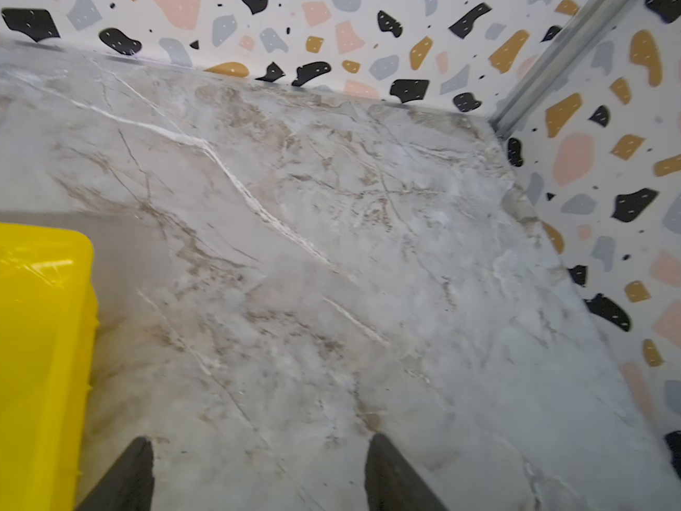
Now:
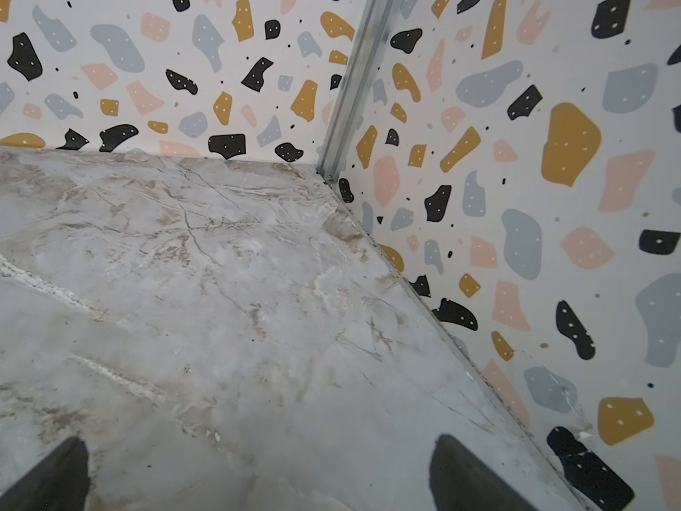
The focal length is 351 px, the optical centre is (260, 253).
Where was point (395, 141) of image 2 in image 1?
[602, 120]
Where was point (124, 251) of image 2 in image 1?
[341, 209]
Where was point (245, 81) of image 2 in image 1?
[453, 27]
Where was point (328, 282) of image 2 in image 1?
[505, 265]
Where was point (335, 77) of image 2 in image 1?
[554, 28]
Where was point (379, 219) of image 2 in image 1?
[549, 195]
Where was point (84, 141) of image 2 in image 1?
[281, 74]
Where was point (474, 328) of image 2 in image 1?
[626, 329]
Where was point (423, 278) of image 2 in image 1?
[582, 268]
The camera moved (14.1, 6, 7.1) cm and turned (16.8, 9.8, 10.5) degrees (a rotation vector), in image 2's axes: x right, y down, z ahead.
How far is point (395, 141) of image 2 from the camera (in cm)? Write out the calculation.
Same point in image 1: (602, 120)
Lens distortion: small, but non-square pixels can throw off triangulation
Depth ~ 46.2 cm
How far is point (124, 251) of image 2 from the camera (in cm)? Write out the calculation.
Same point in image 1: (341, 209)
Lens distortion: small
With the camera's turn undone = (341, 209) rotated by (-16.8, -9.8, -10.5) degrees = (280, 304)
Shift in x = 280 - 124 = 156 px
Pixels from centre = 280 - 260 = 20 px
Depth = (focal length * move right - pixels from centre * move ahead) / shift = (351 * 14.1 - 20 * 7.1) / 156 = (4949.1 - 142) / 156 = 4807.1 / 156 = 30.8 cm
